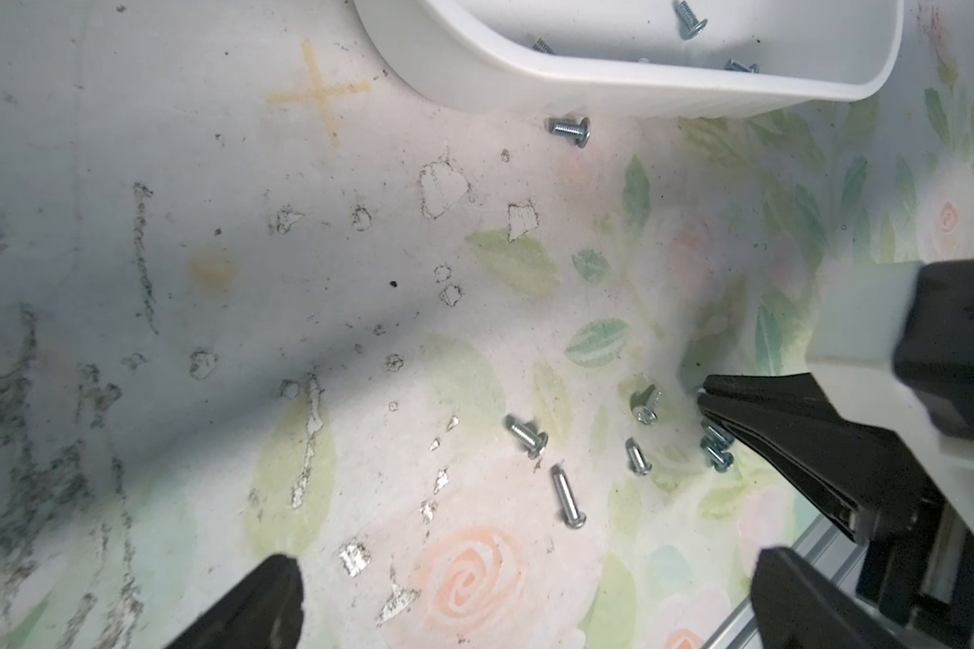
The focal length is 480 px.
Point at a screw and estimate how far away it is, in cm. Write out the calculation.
Position in the image: (574, 518)
Edge pixels: (551, 469), (579, 527)
Apparent span = √((579 - 551)² + (527 - 469)²) = 64 px
Physical span ≈ 2.9 cm
Distance = focal length × physical span / apparent span = 480 × 2.9 / 64 = 21.8 cm
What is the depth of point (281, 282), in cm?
15.4
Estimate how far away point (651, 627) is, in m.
0.234
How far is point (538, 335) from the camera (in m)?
0.202
